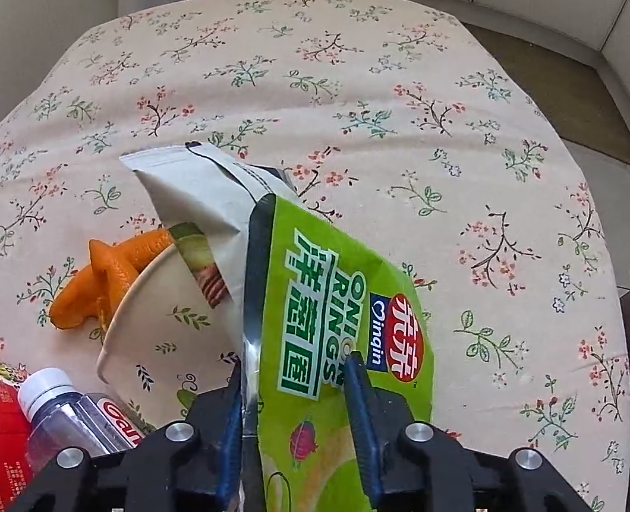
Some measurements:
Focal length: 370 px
Given the table at pixel x=361, y=94 and the white snack bag at pixel x=195, y=195, return the one farther from the camera.
A. the white snack bag
B. the table
B
Camera distance of the paper bowl at pixel x=159, y=325?
A. 6.1 centimetres
B. 12.4 centimetres
B
Tell me the distance between the point at x=163, y=117 and the white snack bag at pixel x=195, y=195.
A. 11.9 centimetres
B. 7.3 centimetres
C. 4.5 centimetres
D. 19.2 centimetres
D
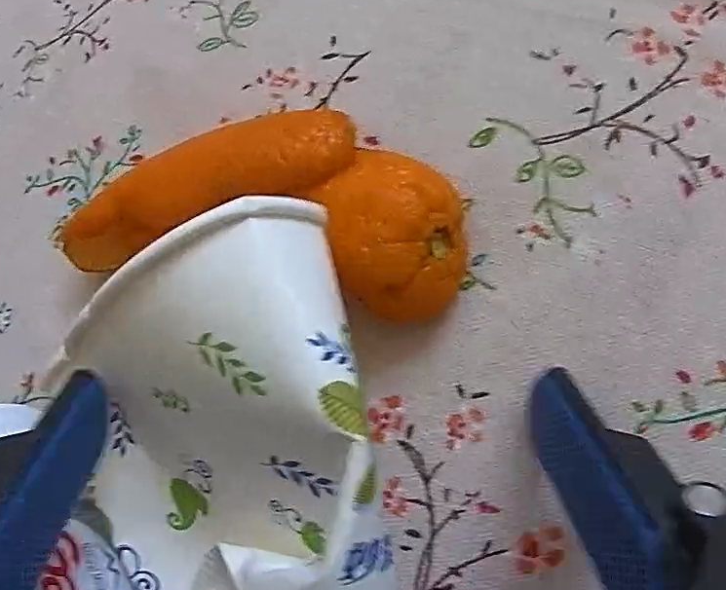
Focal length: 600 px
Given the crushed paper cup at pixel x=244, y=404 and the point at x=524, y=219, return the one farther from the camera.
A. the point at x=524, y=219
B. the crushed paper cup at pixel x=244, y=404
A
Camera distance of the point at x=298, y=28?
A. 16.7 centimetres
B. 4.1 centimetres
C. 8.3 centimetres
D. 2.0 centimetres
A
Tell me the distance between the point at x=597, y=172 and the crushed paper cup at pixel x=244, y=404.
A. 5.2 centimetres
B. 9.3 centimetres
C. 1.6 centimetres
D. 2.9 centimetres
B
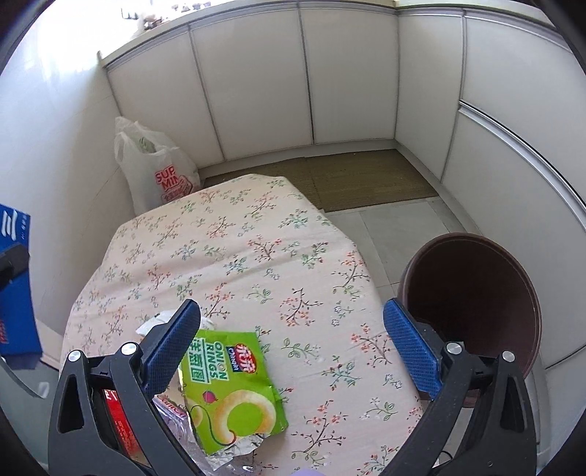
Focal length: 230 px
Given the point at x=198, y=355 and the flowered counter at pixel x=256, y=256, return the one farther from the camera.
A. the flowered counter at pixel x=256, y=256
B. the point at x=198, y=355
A
Camera distance of the brown bin at pixel x=476, y=293?
A. 31.6 centimetres
B. 17.4 centimetres
C. 104.6 centimetres
D. 57.5 centimetres
A
Tell me the distance between the flowered counter at pixel x=256, y=256 and the brown bin at pixel x=476, y=293.
A. 19.9 centimetres
B. 9.6 centimetres
C. 4.6 centimetres
D. 41.4 centimetres
D
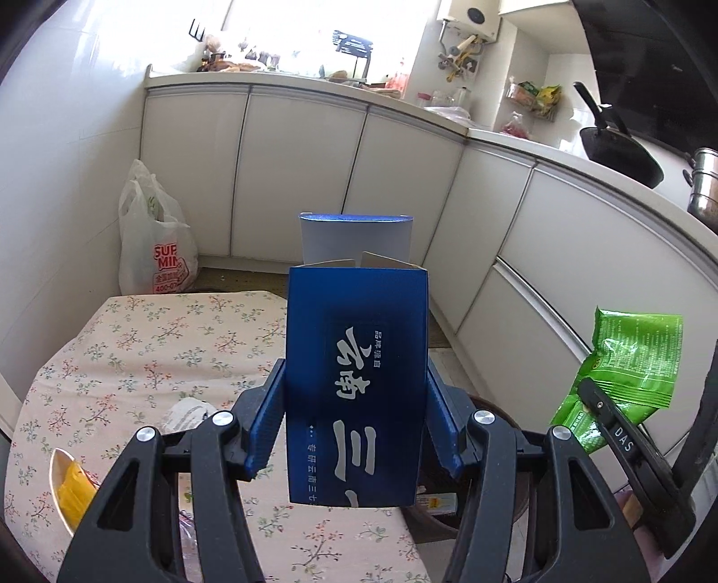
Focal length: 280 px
Given the point at x=193, y=273 and the blue carton at pixel x=357, y=381, return the one farther from the camera.
A. the blue carton at pixel x=357, y=381
B. the point at x=193, y=273
B
Camera distance of the floral-cloth table at pixel x=148, y=350?
A. 18.2 centimetres
B. 37.3 centimetres
B
Tell me the distance between the floral-cloth table at pixel x=148, y=350 and the blue carton at pixel x=357, y=381.
A. 45.0 centimetres
B. 93.6 centimetres
C. 194.8 centimetres
D. 405.3 centimetres
A
